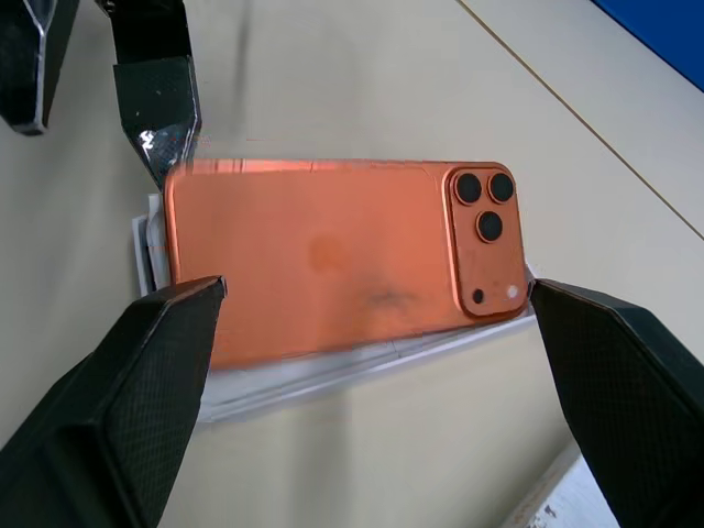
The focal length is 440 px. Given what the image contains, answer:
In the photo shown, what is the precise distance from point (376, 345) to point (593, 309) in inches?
4.01

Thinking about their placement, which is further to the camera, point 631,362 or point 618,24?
point 618,24

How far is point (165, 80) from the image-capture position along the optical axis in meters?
0.144

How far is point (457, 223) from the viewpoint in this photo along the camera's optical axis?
171 mm

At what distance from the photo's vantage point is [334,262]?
14.9cm

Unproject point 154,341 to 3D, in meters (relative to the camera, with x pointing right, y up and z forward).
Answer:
(-0.029, -0.012, 0.066)

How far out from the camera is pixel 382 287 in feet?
0.514

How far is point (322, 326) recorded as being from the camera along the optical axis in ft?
0.480

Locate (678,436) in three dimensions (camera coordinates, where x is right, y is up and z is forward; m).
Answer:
(0.044, -0.023, 0.057)

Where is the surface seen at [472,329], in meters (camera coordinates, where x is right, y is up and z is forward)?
(0.055, -0.030, 0.191)

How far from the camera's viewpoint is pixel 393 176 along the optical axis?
0.163 m

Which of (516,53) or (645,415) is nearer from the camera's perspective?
(645,415)

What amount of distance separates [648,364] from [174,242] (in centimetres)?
11.9

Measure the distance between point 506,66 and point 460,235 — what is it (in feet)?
0.610

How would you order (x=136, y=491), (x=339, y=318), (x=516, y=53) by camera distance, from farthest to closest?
(x=516, y=53)
(x=339, y=318)
(x=136, y=491)

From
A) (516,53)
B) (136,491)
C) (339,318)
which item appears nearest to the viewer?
(136,491)

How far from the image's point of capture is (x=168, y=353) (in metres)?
0.070

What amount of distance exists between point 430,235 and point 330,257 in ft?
0.140

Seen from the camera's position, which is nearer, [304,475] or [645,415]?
[645,415]

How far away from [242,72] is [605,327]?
0.203 meters

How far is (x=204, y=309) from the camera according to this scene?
0.292ft

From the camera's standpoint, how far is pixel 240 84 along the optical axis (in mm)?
212

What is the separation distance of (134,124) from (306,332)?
8.8 cm
